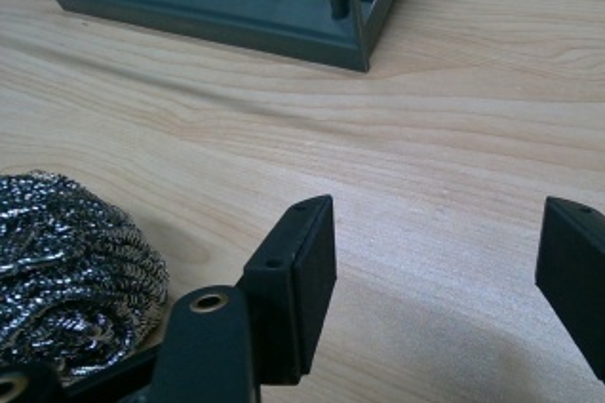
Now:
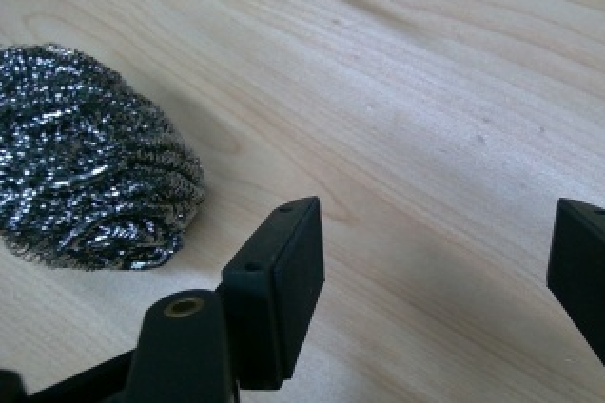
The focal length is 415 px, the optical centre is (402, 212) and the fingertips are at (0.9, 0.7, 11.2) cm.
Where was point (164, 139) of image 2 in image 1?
[126, 235]
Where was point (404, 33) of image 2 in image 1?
[359, 142]
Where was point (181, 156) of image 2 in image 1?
[143, 254]
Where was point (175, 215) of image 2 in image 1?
[130, 306]
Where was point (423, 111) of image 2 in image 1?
[383, 198]
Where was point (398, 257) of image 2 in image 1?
[374, 336]
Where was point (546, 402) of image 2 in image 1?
out of view
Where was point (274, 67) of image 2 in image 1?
[244, 185]
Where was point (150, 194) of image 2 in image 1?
[104, 282]
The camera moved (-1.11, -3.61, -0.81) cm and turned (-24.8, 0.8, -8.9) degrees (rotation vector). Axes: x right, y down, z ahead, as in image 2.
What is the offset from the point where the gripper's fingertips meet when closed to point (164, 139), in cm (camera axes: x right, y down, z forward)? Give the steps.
Same point in image 1: (126, 235)
Lens distortion: small
Corrected for the turn = (126, 235) rotated by (24.8, -0.8, 8.9) degrees = (104, -3)
Shift in y = -3 − 139 = -142 px
Pixels from centre = -3 − 212 = -215 px
Depth = (focal length × move down − pixels from centre × move ahead) / shift = (415 × (-3.61) − (-215) × (-0.81)) / (-142) = (-1498.15 − 174.15) / (-142) = -1672.3 / (-142) = 11.8 cm
Right of the camera = (x − centre x) × depth / focal length = (164 − 402) × 11.8 / 415 = -6.8 cm
Down from the camera = (y − centre y) × depth / focal length = (139 − 212) × 11.8 / 415 = -2.1 cm
Offset = (right, down, depth) − fingertips = (-6.8, -2.1, 11.8) − (0.9, 0.7, 11.2) = (-7.7, -2.8, 0.6) cm
If I closed now, would that point be between the fingertips? no
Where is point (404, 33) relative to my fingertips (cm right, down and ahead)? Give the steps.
Same point in image 1: (359, 142)
Lens distortion: small
Corrected for the turn = (359, 142) rotated by (24.8, -0.8, 8.9) degrees = (374, -80)
Shift in y = -80 − 33 = -113 px
Pixels from centre = -80 − 212 = -292 px
Depth = (focal length × move down − pixels from centre × move ahead) / shift = (415 × (-3.61) − (-292) × (-0.81)) / (-113) = (-1498.15 − 236.52) / (-113) = -1734.67 / (-113) = 15.4 cm
Right of the camera = (x − centre x) × depth / focal length = (404 − 402) × 15.4 / 415 = 0.1 cm
Down from the camera = (y − centre y) × depth / focal length = (33 − 212) × 15.4 / 415 = -6.6 cm
Offset = (right, down, depth) − fingertips = (0.1, -6.6, 15.4) − (0.9, 0.7, 11.2) = (-0.8, -7.3, 4.2) cm
If I closed now, would that point be between the fingertips? no
